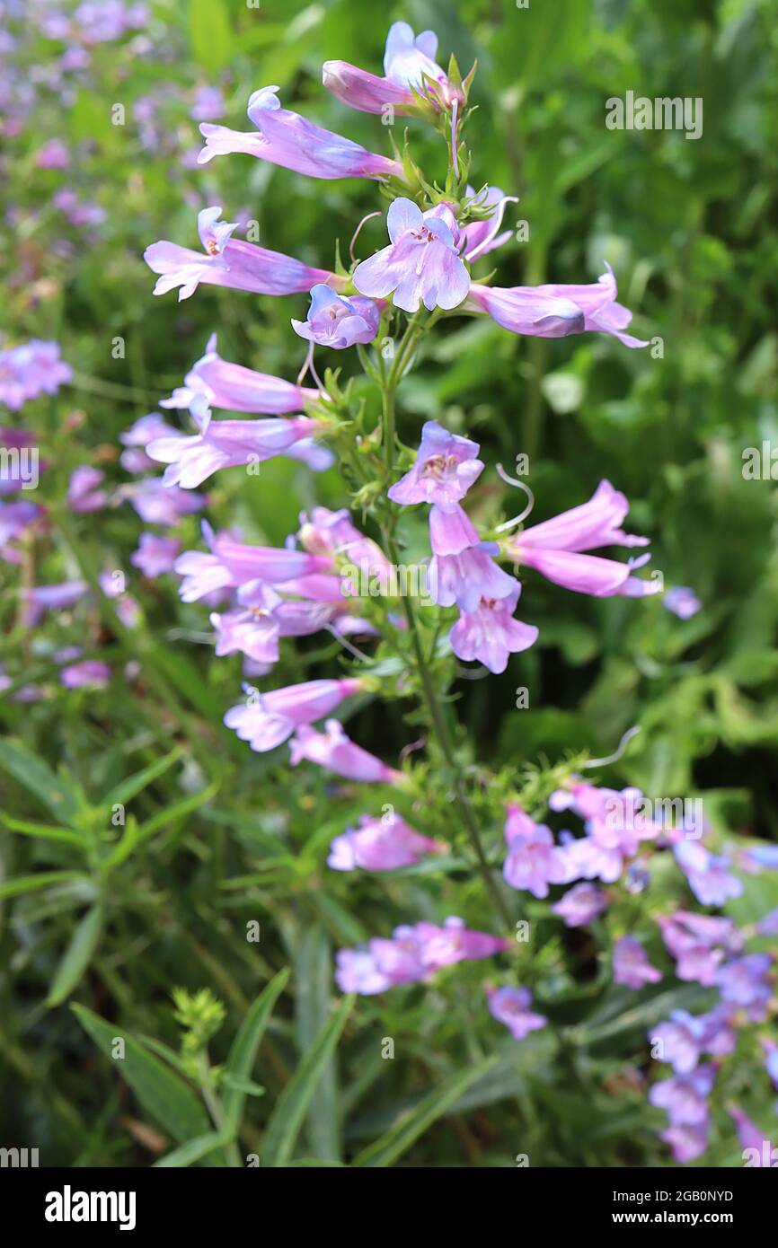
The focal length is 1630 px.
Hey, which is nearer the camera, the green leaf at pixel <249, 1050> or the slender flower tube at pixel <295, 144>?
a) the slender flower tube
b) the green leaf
a
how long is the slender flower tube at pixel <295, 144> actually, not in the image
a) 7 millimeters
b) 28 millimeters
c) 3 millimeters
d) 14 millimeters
b
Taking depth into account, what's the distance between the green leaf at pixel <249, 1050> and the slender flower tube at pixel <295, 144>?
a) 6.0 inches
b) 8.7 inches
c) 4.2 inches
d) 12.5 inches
a
